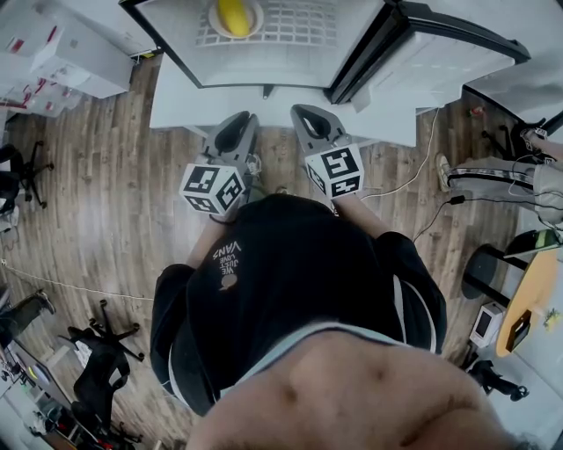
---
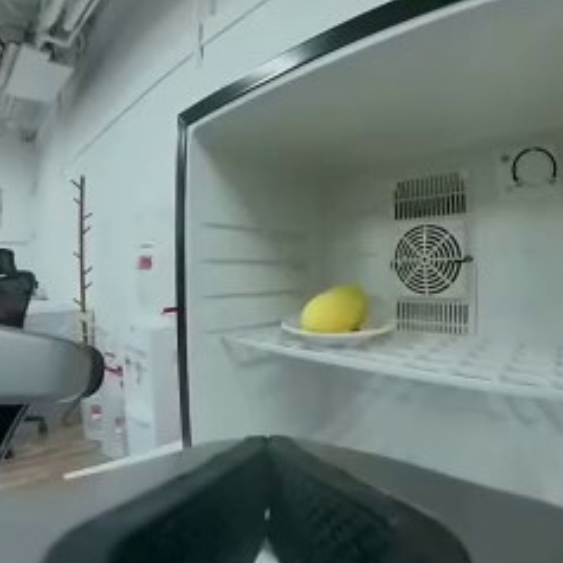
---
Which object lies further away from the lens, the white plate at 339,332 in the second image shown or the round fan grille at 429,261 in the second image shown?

The round fan grille.

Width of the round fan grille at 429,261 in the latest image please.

Approximately 3.3 inches.

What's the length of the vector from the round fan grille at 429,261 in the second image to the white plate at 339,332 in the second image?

Approximately 5.9 inches.

